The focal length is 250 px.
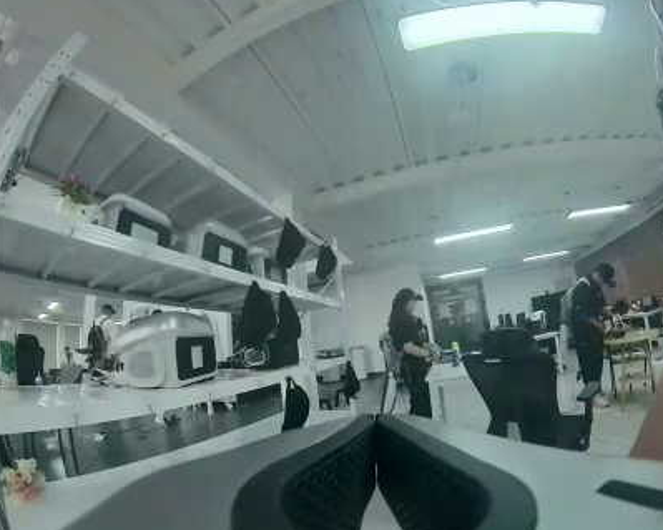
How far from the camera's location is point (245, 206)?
128.8 cm

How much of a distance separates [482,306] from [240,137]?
551.8 cm

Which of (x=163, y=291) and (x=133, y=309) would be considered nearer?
(x=163, y=291)

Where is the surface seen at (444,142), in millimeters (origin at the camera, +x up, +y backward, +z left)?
(1245, -2230, -1072)

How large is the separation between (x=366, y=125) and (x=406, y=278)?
12.105 ft

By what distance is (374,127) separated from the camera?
6.886 ft

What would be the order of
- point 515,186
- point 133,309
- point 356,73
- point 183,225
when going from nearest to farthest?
1. point 183,225
2. point 356,73
3. point 515,186
4. point 133,309

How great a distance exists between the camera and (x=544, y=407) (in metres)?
0.742

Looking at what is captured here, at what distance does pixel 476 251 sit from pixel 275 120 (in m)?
4.854

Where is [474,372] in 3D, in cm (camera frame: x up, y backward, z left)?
(-56.2, -110.5, -74.6)

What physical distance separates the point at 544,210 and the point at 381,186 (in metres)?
3.009

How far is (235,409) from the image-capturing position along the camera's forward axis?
3373 millimetres

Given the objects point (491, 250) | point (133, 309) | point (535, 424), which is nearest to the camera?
point (535, 424)

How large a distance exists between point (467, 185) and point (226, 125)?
2.707m

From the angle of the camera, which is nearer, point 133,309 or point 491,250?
point 133,309

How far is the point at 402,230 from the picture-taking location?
4.046 metres

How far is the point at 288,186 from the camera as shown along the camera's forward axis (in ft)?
8.387

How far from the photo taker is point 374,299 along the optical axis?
528.8 centimetres

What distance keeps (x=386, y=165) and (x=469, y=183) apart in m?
1.134

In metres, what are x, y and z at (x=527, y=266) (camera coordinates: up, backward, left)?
(0.075, -4.858, -4.572)

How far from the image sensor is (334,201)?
2.983m

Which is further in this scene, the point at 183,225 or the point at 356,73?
the point at 356,73

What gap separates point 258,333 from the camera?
3.235 ft
